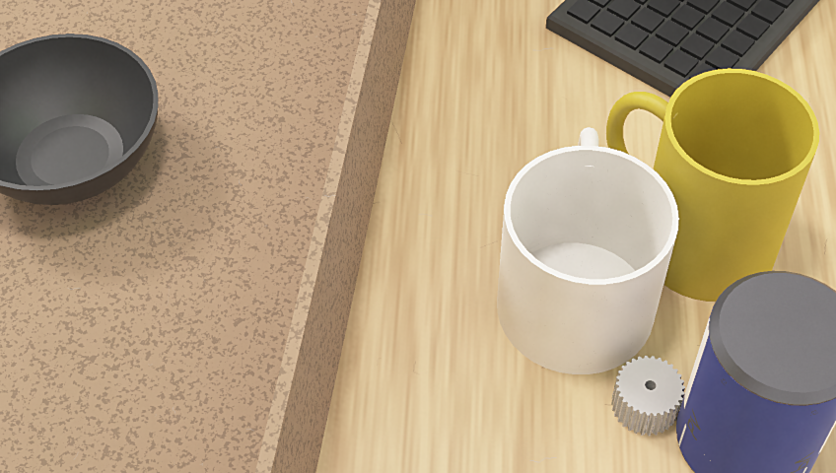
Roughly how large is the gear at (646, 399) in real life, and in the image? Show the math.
Actual size ≈ 4.1 cm
Endpoints: (637, 431), (658, 358)
Size in the image = √((658 − 637)² + (431 − 358)²) = 76 px
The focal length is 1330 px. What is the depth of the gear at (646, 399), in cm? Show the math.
Depth = focal length × actual size ÷ size in the image = 1330 × 4.1 ÷ 76 = 71.7 cm
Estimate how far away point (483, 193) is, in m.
0.81
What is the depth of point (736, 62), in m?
0.85
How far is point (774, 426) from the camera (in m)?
0.62
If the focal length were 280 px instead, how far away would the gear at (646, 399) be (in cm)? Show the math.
Depth = focal length × actual size ÷ size in the image = 280 × 4.1 ÷ 76 = 15.1 cm
